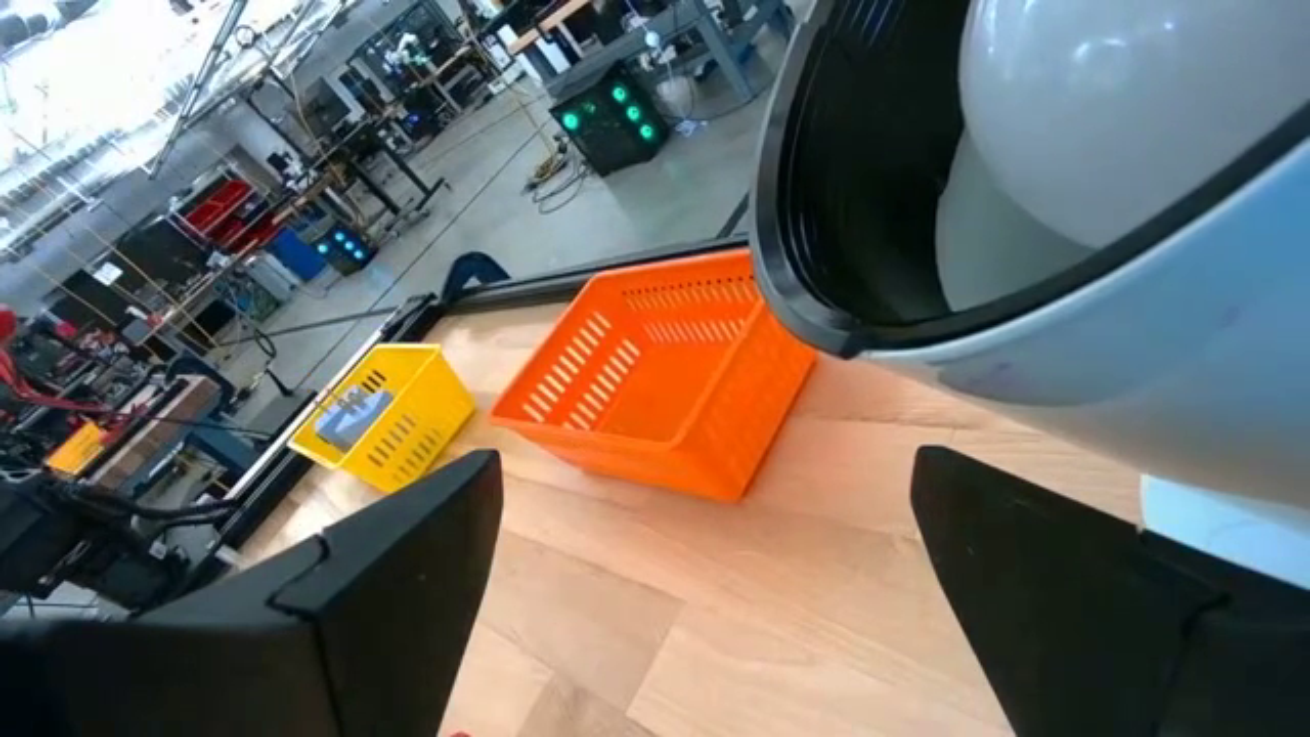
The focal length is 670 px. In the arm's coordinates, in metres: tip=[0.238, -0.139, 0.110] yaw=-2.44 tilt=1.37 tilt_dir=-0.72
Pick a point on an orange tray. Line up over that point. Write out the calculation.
Orange tray: pixel (651, 389)
Spot straight below the gripper: below the picture
Offset right in the picture ≈ -0.097 m
Offset up in the picture ≈ 0.222 m
Picture right, in the arm's axes = (cos(yaw), sin(yaw)) = (cos(-2.44), sin(-2.44)) = (-0.764, -0.645)
Picture up, in the arm's axes = (-sin(yaw), cos(yaw)) = (0.645, -0.764)
Move = offset right × picture right + offset up × picture up = -0.097 × (-0.764, -0.645) + 0.222 × (0.645, -0.764) = (0.217, -0.107) m
New position = tip + move = (0.238, -0.139) + (0.217, -0.107) = (0.455, -0.246) m
Distance to move = √(0.217² + (-0.107)²) = 0.242 m
Already lined up (within 0.02 m)? 0.242 ≥ 0.02, so no
